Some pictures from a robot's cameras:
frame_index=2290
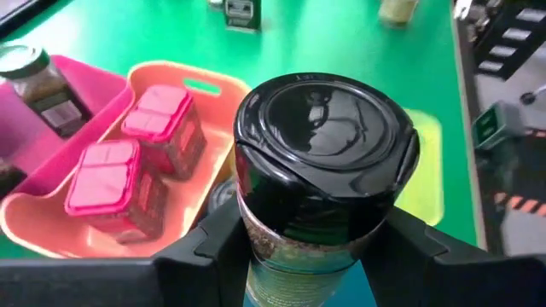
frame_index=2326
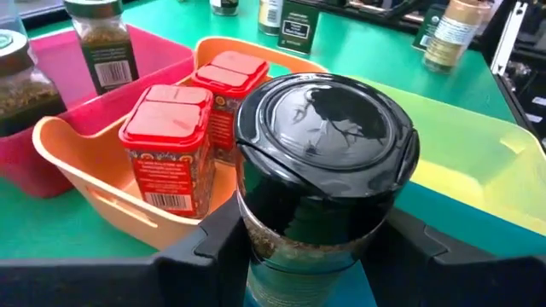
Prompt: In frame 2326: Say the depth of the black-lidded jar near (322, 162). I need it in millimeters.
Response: It's roughly 59 mm from the lens.

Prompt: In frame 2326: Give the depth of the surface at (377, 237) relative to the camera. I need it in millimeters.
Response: Depth: 80 mm.

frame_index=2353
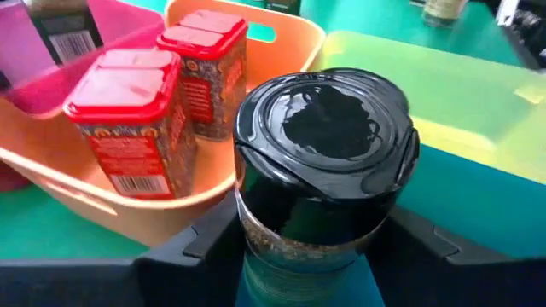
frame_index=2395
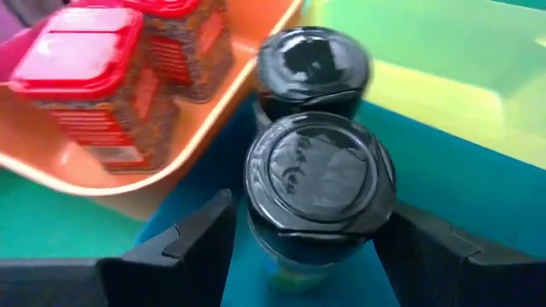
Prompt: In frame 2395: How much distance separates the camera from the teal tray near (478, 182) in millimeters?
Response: Roughly 146 mm from the viewpoint.

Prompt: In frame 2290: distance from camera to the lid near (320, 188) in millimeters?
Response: The lid near (320, 188) sits about 56 mm away.

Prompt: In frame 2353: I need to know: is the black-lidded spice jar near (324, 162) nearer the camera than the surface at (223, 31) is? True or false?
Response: true

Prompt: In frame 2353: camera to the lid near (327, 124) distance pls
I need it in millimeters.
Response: Roughly 69 mm.

